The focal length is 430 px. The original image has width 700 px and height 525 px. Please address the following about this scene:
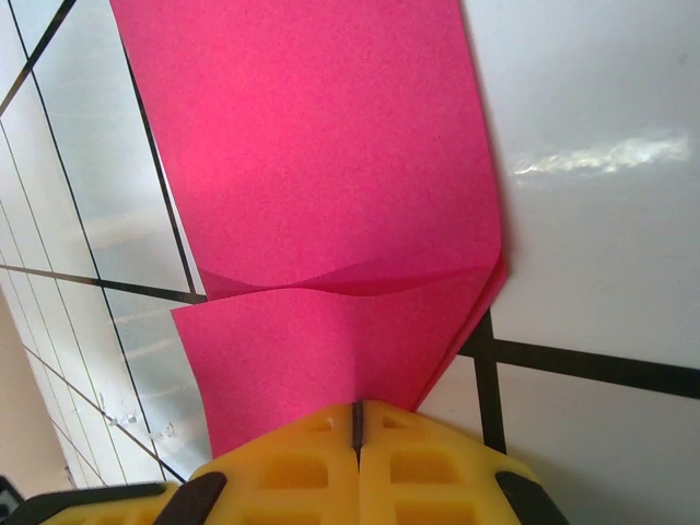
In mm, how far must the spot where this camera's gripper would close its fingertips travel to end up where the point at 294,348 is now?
24

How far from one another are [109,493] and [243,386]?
0.154ft

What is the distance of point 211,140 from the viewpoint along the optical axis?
0.345 feet

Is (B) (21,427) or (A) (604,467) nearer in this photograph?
(A) (604,467)

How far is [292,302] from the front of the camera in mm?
99

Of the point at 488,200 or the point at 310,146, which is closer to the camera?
the point at 488,200

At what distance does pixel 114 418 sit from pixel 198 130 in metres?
0.246

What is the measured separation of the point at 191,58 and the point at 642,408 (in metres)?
0.110

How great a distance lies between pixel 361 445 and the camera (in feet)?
0.232

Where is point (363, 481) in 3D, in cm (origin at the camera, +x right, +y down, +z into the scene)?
(0.2, 3.1, 6.1)

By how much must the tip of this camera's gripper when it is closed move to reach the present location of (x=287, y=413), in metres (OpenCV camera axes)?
(-0.018, 0.004, 0.020)

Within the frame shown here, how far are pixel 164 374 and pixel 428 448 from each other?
5.73 inches

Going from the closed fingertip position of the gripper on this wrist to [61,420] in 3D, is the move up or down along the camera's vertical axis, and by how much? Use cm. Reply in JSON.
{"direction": "down", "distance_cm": 13.5}

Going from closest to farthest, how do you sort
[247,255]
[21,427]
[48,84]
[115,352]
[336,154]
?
[336,154] → [247,255] → [48,84] → [115,352] → [21,427]

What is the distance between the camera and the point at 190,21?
9.7 centimetres

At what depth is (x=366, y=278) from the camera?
0.267 feet

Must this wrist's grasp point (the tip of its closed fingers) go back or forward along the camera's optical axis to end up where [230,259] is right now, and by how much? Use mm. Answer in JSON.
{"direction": "forward", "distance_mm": 22}

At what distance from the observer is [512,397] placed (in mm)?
68

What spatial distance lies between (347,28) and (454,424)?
70mm

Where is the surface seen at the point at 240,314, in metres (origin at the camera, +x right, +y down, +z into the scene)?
(-0.029, 0.012, 0.114)

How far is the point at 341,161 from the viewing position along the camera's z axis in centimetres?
7.8

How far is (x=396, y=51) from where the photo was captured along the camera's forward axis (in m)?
0.064

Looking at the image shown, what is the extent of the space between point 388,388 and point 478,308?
28mm

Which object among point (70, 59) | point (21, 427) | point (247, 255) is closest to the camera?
point (247, 255)

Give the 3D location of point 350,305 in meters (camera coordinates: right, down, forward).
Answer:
(0.000, 0.008, 0.086)

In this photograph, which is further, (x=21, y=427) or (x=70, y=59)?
(x=21, y=427)

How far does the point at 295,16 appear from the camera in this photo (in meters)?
0.075
